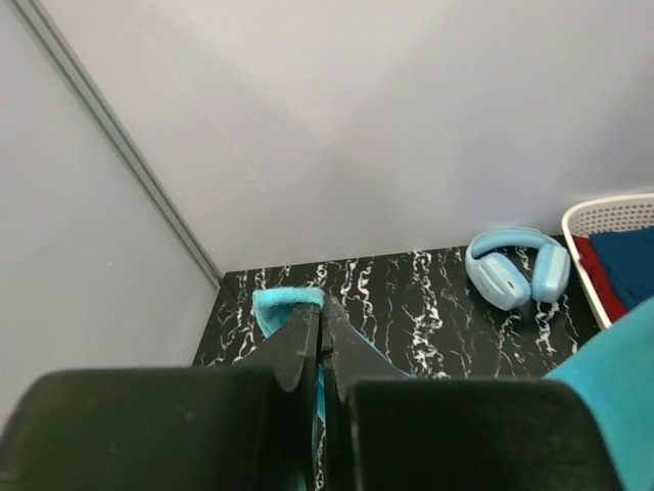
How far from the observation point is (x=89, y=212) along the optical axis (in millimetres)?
702

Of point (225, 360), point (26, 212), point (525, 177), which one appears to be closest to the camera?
point (225, 360)

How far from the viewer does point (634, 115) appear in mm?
653

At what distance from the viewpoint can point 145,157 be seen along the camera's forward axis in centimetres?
81.1

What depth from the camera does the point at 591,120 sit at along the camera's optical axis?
666mm

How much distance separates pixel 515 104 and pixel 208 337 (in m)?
0.78

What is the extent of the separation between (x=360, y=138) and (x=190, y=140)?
33.0 centimetres

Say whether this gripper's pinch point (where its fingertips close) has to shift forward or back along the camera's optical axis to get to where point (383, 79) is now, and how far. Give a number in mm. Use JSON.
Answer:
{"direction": "forward", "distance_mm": 504}

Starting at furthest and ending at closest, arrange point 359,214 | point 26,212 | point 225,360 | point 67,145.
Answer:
point 359,214, point 67,145, point 26,212, point 225,360

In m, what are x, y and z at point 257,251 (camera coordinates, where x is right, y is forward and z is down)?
(-0.177, 0.986, 0.005)

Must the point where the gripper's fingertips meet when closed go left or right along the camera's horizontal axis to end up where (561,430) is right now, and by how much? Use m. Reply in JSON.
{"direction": "right", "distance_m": 0.021}

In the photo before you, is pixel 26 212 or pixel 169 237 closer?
pixel 26 212

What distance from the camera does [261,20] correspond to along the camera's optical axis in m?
0.61

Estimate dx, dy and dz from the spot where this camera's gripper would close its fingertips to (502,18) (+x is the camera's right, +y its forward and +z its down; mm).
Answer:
(255, 424, -354)

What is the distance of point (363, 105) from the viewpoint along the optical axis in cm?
68.8

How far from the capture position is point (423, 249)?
92.2cm

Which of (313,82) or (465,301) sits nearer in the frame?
(313,82)

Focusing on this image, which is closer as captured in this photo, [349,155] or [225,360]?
[225,360]

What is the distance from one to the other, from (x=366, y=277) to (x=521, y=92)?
47.7 centimetres

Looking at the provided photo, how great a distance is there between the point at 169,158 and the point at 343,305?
0.48 meters

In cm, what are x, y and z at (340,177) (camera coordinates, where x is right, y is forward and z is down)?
(2.5, 80.1, -14.4)

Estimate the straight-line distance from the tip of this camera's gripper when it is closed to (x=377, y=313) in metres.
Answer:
0.70

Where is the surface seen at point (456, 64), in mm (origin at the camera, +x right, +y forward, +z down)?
(202, 625, -291)

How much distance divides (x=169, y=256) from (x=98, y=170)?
24.1cm

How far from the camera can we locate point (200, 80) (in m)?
0.68

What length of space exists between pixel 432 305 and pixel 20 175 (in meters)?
0.74

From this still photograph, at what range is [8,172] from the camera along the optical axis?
0.58m
